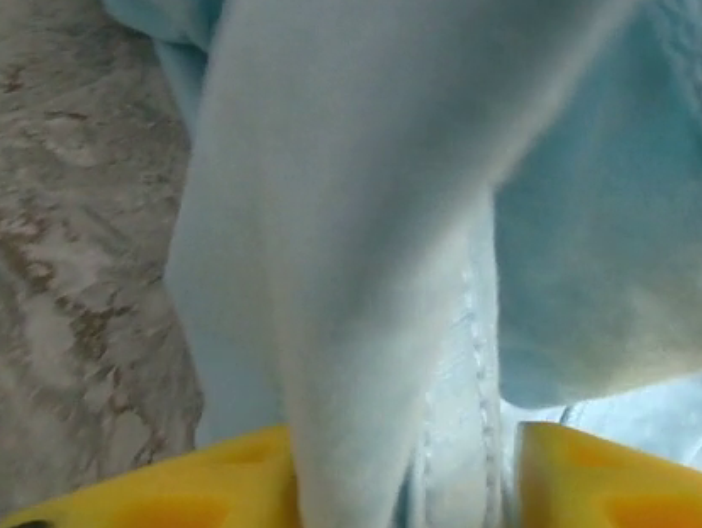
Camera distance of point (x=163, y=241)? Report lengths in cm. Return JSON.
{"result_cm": 14.5}
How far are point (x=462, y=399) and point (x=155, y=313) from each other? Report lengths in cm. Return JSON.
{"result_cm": 8.3}
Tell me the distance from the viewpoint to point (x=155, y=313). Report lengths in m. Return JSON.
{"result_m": 0.137}
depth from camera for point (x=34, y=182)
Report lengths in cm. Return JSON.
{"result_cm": 13.5}
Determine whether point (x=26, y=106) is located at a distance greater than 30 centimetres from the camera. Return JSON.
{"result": false}
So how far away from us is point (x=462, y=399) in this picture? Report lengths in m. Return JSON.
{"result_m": 0.072}
